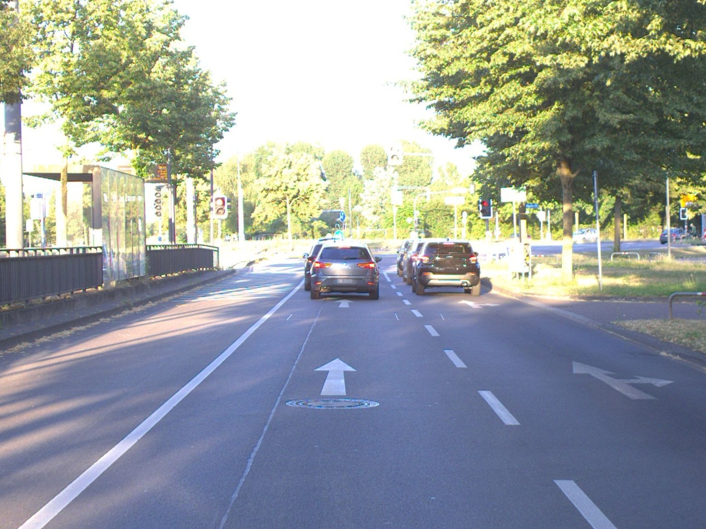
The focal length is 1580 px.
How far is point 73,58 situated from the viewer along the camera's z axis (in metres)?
32.0

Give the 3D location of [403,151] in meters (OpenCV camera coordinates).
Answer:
(2.23, -5.03, 70.58)

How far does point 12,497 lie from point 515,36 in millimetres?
31740

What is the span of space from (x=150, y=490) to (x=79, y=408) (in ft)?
16.2

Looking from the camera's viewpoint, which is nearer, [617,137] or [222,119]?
[617,137]

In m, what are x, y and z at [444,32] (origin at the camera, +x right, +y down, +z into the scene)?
(2.36, -5.99, 41.04)

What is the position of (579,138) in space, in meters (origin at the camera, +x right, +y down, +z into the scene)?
(5.83, -3.24, 40.78)

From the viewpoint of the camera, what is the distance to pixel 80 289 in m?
30.0

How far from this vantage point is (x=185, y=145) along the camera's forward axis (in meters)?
43.9

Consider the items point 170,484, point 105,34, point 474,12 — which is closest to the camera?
point 170,484

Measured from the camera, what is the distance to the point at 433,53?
4105cm

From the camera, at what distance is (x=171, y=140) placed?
50.6m

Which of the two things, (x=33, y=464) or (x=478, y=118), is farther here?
(x=478, y=118)

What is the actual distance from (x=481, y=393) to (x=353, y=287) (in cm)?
2317

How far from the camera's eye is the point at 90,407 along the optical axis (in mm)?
14554

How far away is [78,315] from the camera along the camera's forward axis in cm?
2831

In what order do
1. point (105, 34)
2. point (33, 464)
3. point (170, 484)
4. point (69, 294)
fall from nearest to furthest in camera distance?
point (170, 484) → point (33, 464) → point (69, 294) → point (105, 34)

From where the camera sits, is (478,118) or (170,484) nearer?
(170,484)

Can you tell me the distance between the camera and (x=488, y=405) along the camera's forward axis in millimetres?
14782

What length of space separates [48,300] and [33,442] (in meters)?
16.6

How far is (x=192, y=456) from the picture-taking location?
11158 millimetres

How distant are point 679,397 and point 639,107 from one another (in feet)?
85.9

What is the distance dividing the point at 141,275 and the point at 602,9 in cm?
1863
